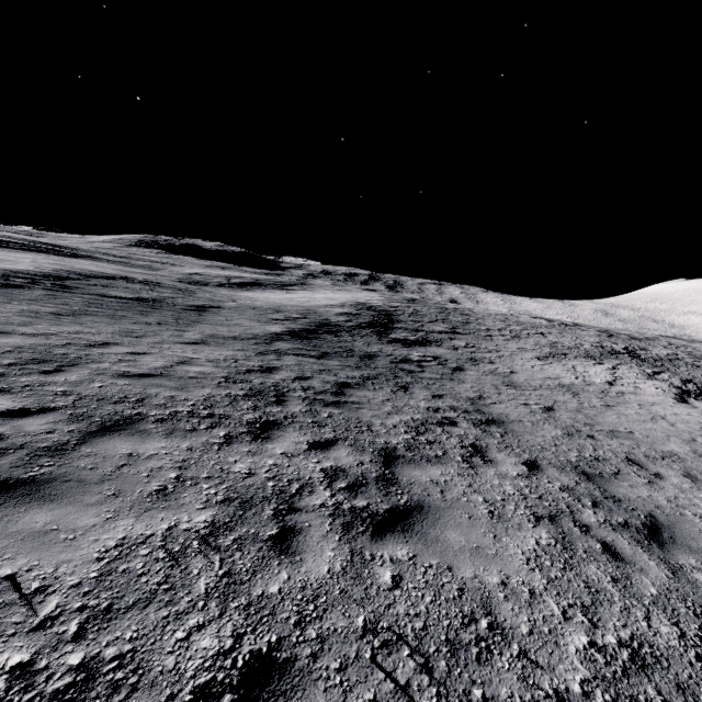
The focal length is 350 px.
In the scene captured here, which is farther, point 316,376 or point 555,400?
point 555,400

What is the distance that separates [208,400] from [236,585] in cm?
426

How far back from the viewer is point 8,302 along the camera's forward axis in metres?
11.1

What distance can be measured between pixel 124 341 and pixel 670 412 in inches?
759

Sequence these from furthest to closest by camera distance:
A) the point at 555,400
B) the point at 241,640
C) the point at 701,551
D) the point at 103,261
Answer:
the point at 103,261 > the point at 555,400 > the point at 701,551 > the point at 241,640

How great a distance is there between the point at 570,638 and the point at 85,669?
3.62 m

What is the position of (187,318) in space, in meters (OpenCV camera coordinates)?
(-7.03, -1.39, 15.04)

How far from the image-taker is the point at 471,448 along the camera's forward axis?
277 inches

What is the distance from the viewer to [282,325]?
59.4ft

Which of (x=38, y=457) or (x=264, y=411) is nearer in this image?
(x=38, y=457)

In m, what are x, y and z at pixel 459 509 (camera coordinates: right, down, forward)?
(1.44, 2.11, 4.68)

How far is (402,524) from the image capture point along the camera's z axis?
4078 millimetres

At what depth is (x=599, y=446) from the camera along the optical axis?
28.6 feet

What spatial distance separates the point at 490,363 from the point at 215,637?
17.4m

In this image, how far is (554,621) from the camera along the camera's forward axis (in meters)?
3.15

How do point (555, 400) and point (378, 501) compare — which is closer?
point (378, 501)

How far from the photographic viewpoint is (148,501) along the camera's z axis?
3559mm

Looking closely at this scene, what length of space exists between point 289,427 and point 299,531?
8.86 ft

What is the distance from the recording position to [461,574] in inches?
137

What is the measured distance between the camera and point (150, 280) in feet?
86.7

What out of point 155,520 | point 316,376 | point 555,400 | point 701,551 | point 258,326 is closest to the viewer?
point 155,520

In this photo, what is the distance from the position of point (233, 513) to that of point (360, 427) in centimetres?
359

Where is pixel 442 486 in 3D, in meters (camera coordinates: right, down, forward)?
(1.36, 2.02, 5.22)
